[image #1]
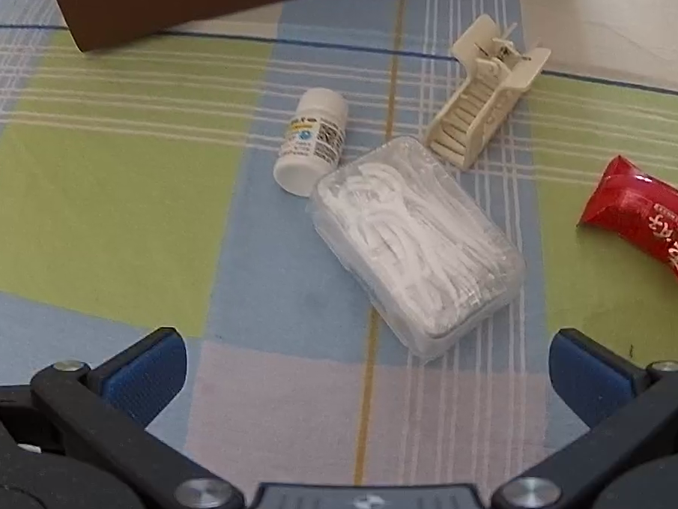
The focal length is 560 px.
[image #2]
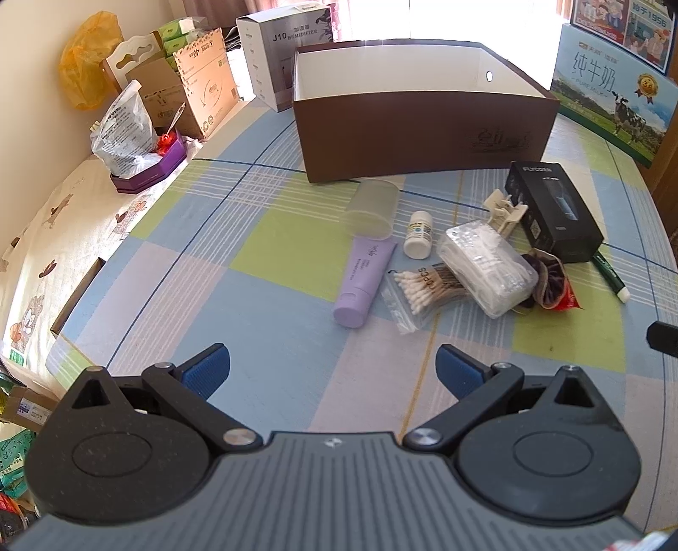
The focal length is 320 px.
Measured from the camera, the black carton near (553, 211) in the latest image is 27.7 cm away.
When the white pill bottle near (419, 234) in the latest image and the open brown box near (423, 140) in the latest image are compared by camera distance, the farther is the open brown box.
